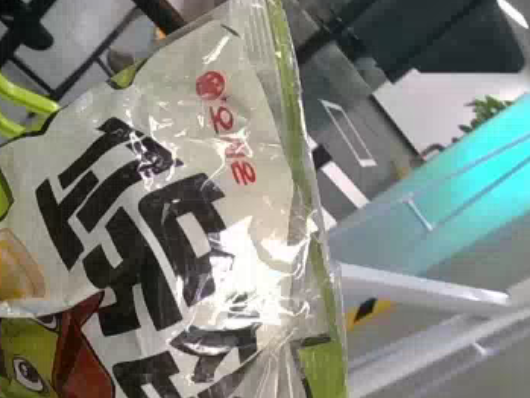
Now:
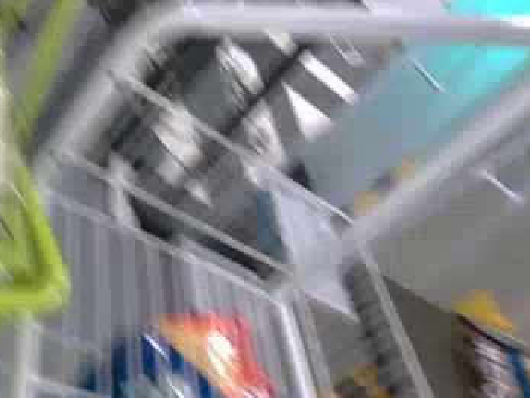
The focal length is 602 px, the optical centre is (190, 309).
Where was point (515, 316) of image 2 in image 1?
out of view
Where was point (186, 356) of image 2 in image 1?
out of view
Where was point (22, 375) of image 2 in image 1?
out of view
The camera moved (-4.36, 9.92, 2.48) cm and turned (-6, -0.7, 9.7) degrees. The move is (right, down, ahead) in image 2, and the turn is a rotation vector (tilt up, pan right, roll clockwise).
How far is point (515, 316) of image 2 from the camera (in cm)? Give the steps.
In image 1: out of view, so can't triangulate
Depth by eye ≈ 154.6 cm
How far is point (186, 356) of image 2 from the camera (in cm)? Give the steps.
In image 1: out of view, so can't triangulate
Depth by eye ≈ 47.8 cm
